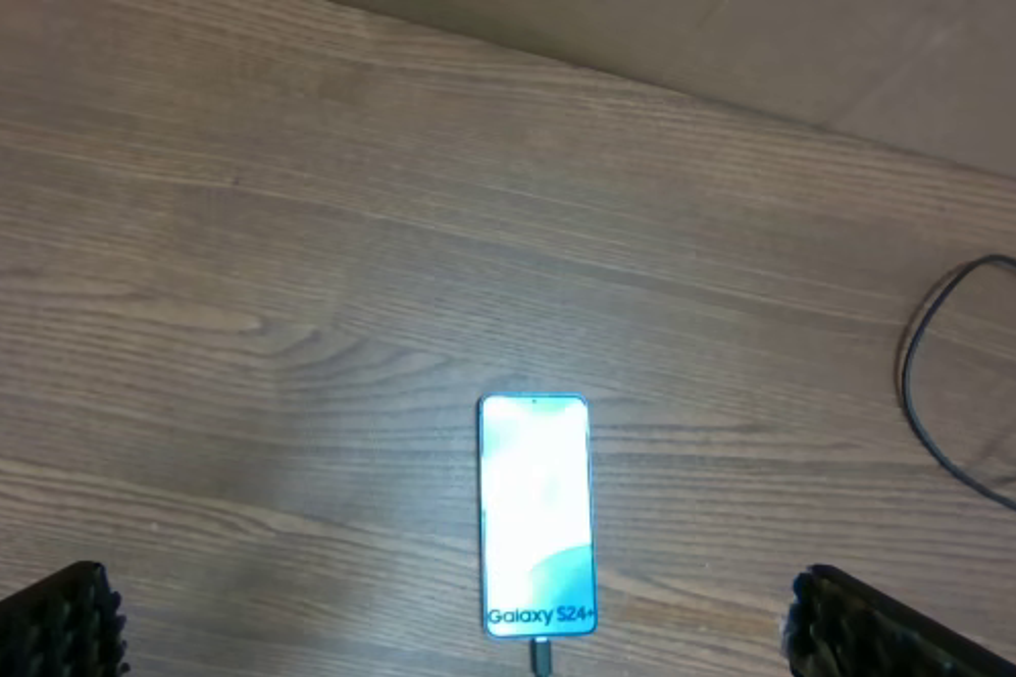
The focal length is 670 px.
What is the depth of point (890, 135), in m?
0.534
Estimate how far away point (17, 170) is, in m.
0.444
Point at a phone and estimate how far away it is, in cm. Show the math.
Position in the image: (537, 498)
Opposite edges: (532, 395), (541, 635)
Size in the image = √((541 − 532)² + (635 − 395)²) = 240 px
Real size ≈ 15.6 cm
Depth = focal length × real size ÷ size in the image = 670 × 15.6 ÷ 240 = 43.5 cm
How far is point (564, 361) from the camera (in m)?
0.471
